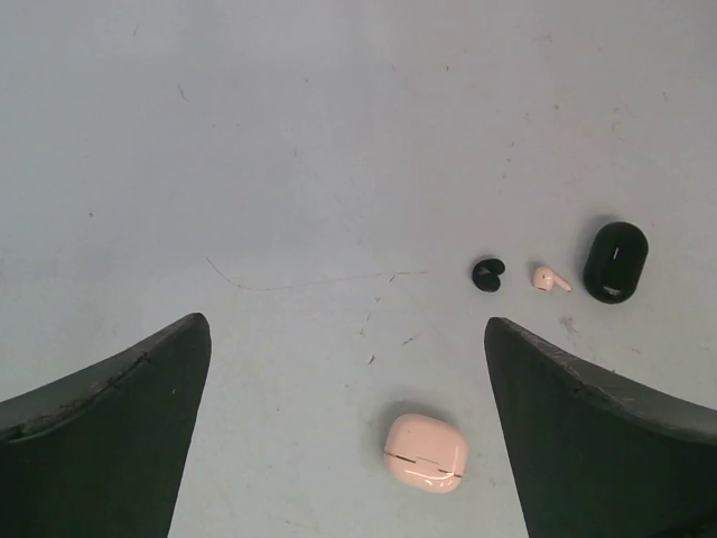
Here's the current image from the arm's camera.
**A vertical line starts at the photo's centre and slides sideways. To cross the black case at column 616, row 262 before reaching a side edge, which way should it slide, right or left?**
right

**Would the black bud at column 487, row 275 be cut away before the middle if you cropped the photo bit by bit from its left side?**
no

